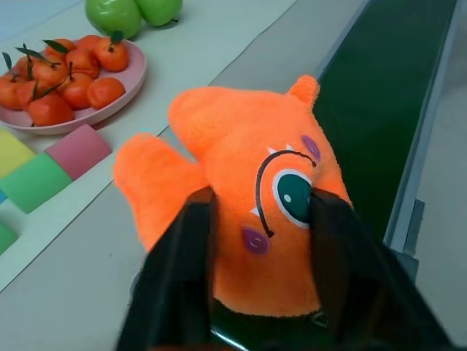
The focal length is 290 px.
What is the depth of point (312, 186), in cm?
10.2
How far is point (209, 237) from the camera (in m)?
0.072
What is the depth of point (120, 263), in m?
0.217
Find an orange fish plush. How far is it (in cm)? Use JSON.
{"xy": [260, 148], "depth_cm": 10.2}
